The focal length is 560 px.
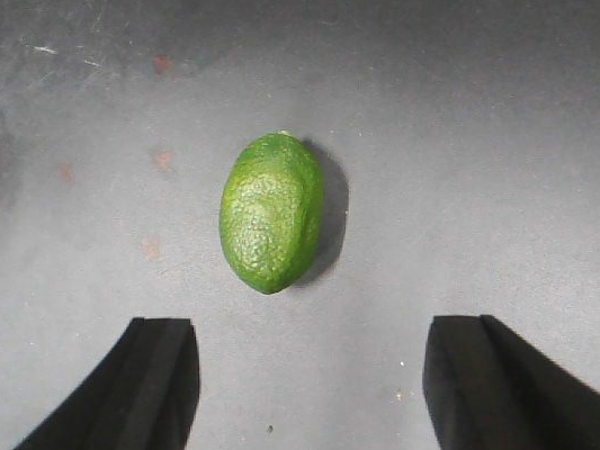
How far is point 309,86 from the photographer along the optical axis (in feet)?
1.04

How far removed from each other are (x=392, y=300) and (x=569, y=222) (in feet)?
0.32

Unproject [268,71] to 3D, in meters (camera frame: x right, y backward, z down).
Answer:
(-0.018, -0.321, -0.090)

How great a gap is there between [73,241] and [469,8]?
0.27 m

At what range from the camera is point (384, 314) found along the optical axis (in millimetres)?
300

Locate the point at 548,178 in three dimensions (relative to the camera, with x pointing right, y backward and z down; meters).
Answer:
(0.129, -0.287, -0.024)

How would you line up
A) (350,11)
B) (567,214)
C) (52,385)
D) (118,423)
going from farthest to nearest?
(52,385) > (350,11) > (567,214) > (118,423)

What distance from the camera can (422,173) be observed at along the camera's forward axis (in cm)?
30.0

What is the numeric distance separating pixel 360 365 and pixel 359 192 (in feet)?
0.31

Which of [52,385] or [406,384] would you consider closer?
[406,384]

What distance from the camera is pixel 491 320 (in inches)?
4.31

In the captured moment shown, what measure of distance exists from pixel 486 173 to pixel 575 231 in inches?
2.06

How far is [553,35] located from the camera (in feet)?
0.95

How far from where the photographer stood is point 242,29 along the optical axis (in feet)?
1.07

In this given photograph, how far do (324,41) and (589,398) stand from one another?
269 mm

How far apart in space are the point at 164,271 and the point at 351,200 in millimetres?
116

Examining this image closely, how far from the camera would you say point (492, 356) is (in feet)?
0.33

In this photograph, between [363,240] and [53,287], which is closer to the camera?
[363,240]

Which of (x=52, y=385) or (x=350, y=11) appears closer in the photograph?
(x=350, y=11)

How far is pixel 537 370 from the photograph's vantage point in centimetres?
9.1

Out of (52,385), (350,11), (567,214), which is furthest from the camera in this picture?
(52,385)

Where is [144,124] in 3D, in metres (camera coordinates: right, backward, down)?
(-0.093, -0.335, -0.061)

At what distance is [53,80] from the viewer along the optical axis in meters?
0.35
